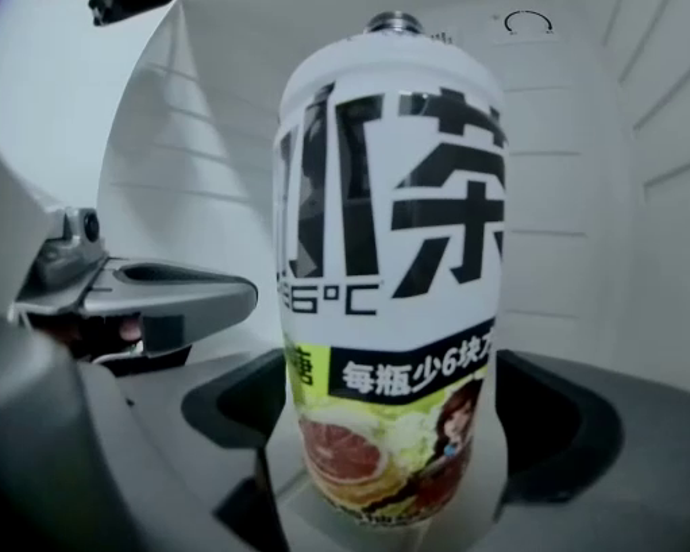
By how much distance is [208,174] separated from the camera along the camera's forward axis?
21.3 cm

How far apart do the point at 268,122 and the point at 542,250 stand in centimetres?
35.7

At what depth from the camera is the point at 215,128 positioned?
20.2 centimetres

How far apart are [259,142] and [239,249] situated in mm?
149

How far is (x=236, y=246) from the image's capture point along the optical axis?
0.246 m

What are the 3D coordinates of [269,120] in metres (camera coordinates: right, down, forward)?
(-0.116, -0.213, 0.239)

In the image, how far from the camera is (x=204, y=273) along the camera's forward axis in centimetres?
14.2

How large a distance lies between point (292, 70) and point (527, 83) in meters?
0.308

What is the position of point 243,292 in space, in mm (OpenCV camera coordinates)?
(-70, 12, 138)

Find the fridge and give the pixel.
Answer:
(596, 165)

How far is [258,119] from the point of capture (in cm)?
23.1

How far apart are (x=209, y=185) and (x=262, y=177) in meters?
0.072

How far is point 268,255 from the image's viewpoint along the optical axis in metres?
0.281

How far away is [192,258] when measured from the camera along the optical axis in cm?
20.5

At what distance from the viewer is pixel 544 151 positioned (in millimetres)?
97

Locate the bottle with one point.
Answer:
(390, 244)
